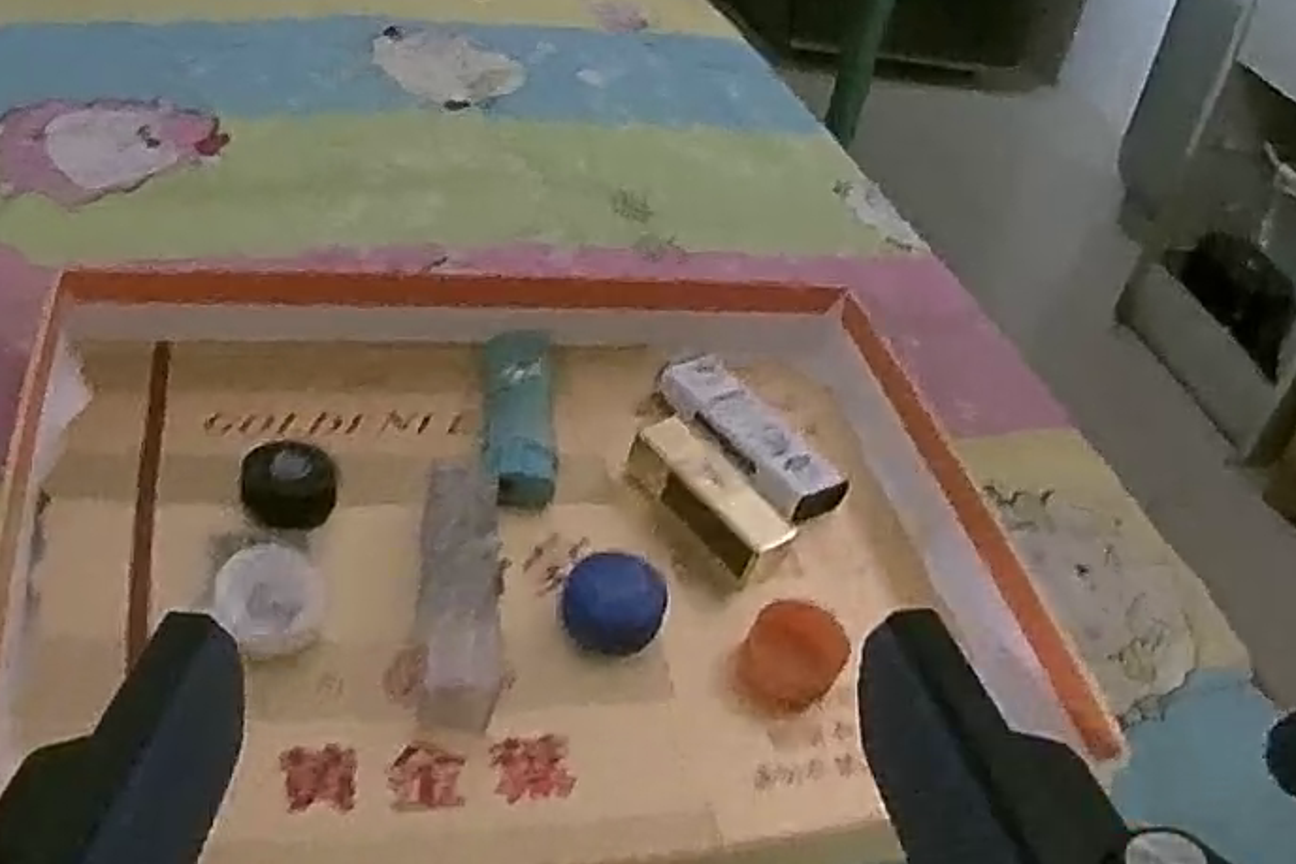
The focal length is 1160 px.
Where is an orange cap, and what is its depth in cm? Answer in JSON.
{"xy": [792, 652], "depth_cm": 32.2}
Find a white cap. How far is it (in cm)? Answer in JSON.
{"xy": [264, 599], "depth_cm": 31.2}
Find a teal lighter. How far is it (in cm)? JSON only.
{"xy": [518, 416], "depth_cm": 38.2}
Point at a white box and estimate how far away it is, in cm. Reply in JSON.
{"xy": [754, 430], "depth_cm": 39.9}
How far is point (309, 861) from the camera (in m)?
0.256
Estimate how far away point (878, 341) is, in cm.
42.6
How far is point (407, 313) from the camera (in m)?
0.416
